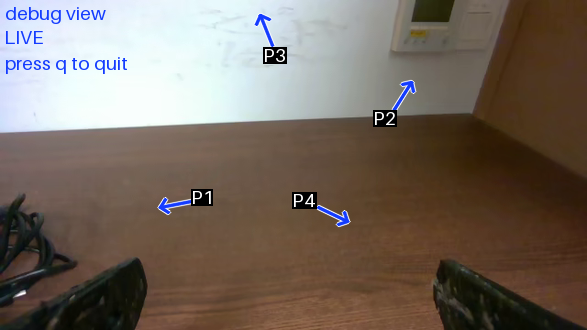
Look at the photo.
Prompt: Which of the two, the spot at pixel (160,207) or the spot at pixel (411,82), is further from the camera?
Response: spot at pixel (411,82)

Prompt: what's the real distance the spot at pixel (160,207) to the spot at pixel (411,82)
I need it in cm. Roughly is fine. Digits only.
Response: 57

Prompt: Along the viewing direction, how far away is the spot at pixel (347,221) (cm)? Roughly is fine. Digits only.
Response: 38

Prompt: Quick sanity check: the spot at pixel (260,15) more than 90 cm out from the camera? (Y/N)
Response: N

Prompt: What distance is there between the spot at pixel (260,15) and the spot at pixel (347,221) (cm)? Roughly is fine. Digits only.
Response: 40

